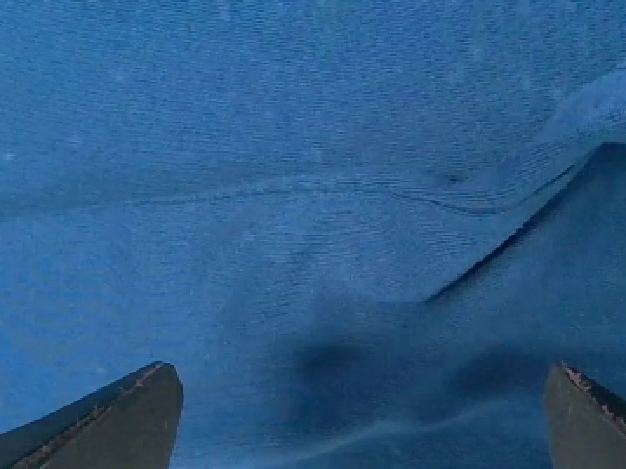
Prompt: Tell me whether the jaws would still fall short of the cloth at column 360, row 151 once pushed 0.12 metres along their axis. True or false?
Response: False

